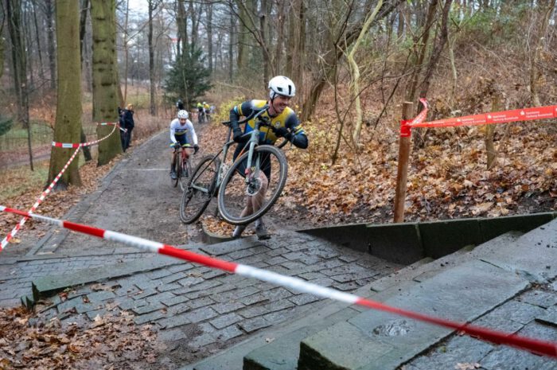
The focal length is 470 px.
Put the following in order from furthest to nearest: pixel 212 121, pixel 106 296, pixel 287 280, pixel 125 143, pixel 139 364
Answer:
pixel 212 121 → pixel 125 143 → pixel 106 296 → pixel 139 364 → pixel 287 280

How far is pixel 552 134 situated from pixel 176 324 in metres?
6.48

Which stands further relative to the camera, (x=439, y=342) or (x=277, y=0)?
(x=277, y=0)

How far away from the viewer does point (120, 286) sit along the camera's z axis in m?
4.84

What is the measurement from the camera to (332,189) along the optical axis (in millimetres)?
8539

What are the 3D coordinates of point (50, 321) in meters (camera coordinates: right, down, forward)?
(-2.03, 1.22, 4.18)

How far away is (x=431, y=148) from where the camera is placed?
28.3ft

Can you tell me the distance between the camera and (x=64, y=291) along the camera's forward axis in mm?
4727

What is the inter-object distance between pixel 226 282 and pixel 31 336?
1817 mm

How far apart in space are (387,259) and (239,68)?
100 ft

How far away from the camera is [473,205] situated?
5.77 metres

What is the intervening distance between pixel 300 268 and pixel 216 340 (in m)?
1.62

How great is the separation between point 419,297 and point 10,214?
10070 mm

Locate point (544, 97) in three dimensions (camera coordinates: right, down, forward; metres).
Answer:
(4.69, -1.54, 8.24)

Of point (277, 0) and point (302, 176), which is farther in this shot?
point (277, 0)

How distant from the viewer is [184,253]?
2645mm

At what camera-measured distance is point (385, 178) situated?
8.03 m

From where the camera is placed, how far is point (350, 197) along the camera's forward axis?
775 cm

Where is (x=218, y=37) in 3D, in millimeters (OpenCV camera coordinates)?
(-6469, -15937, 50406)

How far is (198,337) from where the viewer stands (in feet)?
12.6

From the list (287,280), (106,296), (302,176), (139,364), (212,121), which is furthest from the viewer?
(212,121)

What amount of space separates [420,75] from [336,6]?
3.69 meters

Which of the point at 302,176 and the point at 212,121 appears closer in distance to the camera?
the point at 302,176
